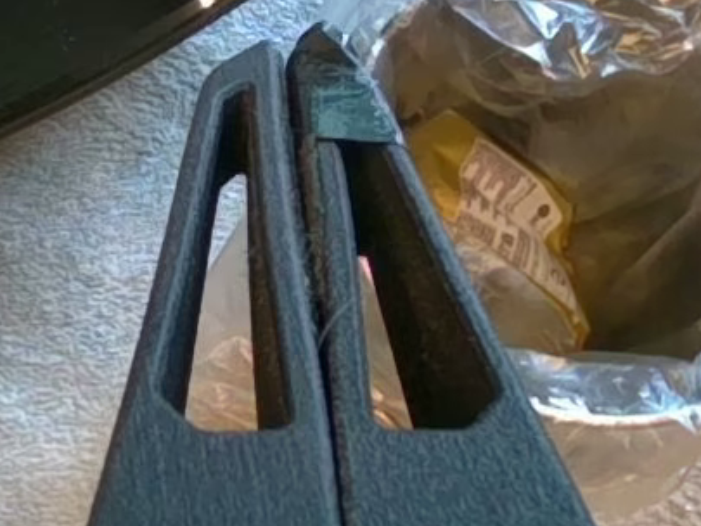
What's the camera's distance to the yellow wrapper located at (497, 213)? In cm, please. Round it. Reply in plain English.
Measured from the camera, the yellow wrapper located at (497, 213) is 60 cm away.
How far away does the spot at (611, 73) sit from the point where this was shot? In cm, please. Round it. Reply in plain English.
The depth of the spot at (611, 73) is 44 cm.
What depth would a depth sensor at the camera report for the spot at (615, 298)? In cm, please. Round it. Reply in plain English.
In camera coordinates, the spot at (615, 298) has a depth of 57 cm.
